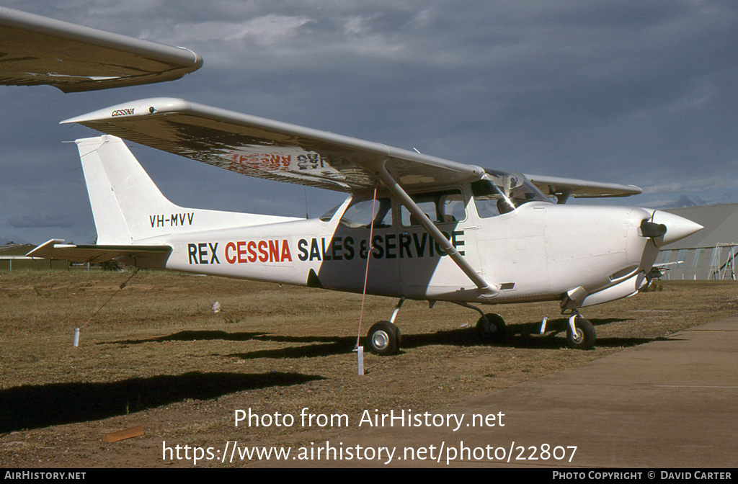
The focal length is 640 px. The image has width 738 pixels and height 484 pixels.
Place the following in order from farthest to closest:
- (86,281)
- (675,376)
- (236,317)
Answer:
(86,281) → (236,317) → (675,376)

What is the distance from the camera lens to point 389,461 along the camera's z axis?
404cm

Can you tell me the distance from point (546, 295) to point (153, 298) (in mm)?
20135

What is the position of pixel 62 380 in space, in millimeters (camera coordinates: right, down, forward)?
(-3632, 1643, 7625)

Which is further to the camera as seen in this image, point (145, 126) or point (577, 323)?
point (577, 323)

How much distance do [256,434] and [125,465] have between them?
1.06 metres

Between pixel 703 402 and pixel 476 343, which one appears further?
pixel 476 343

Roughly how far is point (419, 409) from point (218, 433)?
1746mm

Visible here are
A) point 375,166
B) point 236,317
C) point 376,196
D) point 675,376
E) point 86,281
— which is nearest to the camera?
point 675,376

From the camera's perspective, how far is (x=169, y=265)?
12672mm

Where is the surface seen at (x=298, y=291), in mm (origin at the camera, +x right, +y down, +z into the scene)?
(-3489, 2426, 31641)

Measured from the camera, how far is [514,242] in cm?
970

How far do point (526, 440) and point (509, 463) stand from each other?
0.57m

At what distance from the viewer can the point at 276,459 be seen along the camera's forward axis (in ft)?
13.6

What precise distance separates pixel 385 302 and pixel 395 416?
19168 millimetres

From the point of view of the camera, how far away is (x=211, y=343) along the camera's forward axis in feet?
39.5

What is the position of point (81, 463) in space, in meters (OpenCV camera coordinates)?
(-1.85, 1.43, 4.15)

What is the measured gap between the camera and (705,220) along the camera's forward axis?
2274 inches

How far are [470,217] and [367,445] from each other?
20.4 feet

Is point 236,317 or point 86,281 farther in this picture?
point 86,281

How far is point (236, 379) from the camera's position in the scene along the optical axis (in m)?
7.62

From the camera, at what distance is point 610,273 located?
29.8 ft

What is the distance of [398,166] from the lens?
374 inches
